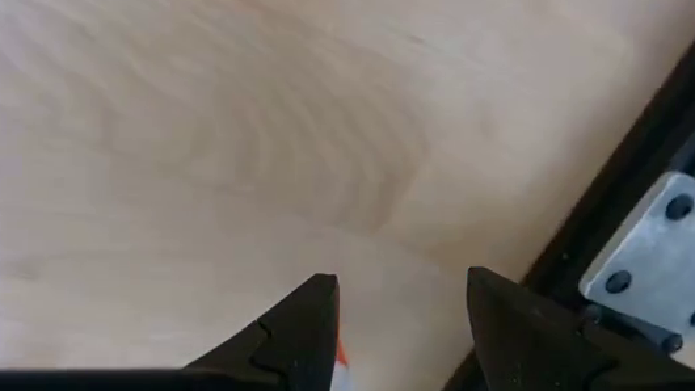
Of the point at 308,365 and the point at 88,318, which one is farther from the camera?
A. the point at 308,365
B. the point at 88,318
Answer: B
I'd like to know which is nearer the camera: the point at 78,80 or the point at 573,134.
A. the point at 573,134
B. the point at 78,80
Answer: B
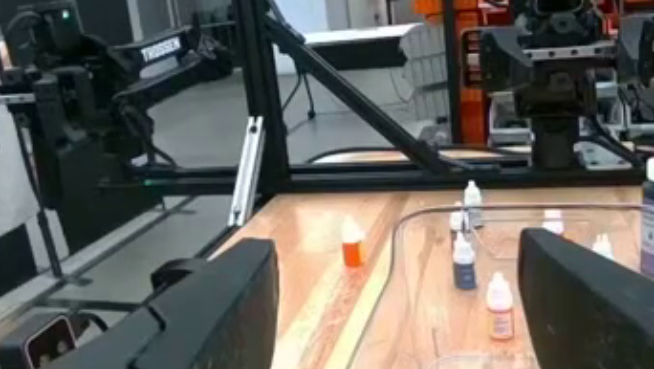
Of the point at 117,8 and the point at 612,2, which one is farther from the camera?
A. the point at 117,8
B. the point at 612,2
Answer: A
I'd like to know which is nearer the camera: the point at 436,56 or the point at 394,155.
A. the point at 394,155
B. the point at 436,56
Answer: A
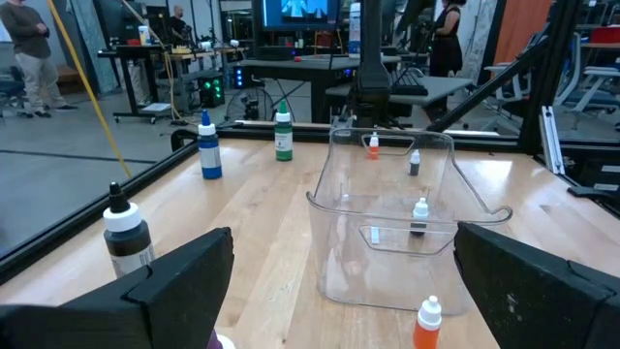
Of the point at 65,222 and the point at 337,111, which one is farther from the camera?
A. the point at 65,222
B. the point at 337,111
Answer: B
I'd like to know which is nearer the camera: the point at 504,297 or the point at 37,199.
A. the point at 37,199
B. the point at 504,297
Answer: B
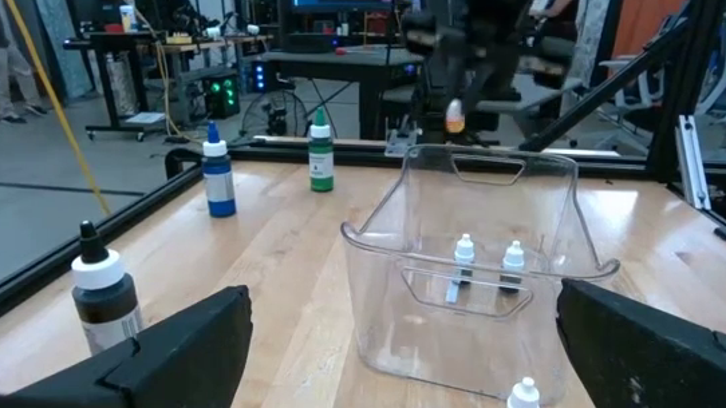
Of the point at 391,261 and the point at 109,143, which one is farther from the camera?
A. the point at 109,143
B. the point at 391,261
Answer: A
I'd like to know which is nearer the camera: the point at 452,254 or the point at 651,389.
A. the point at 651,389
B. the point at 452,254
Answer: A
